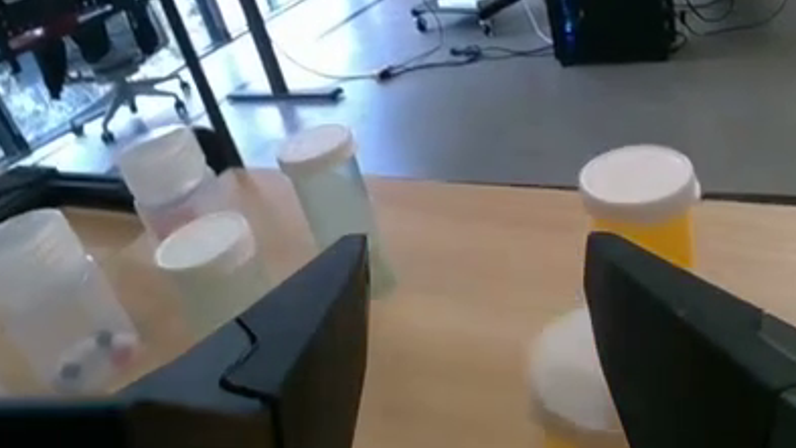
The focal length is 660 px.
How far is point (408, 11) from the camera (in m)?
4.03
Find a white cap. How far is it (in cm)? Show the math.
Pixel: (641, 187)
Opposite edges: (580, 183), (697, 183)
Size in the image = 697 - 580 = 117 px
Actual size ~ 2.7 cm
Distance = focal length * actual size / size in the image = 660 * 2.7 / 117 = 15.2 cm
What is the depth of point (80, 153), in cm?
318.9
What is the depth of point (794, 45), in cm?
242.0
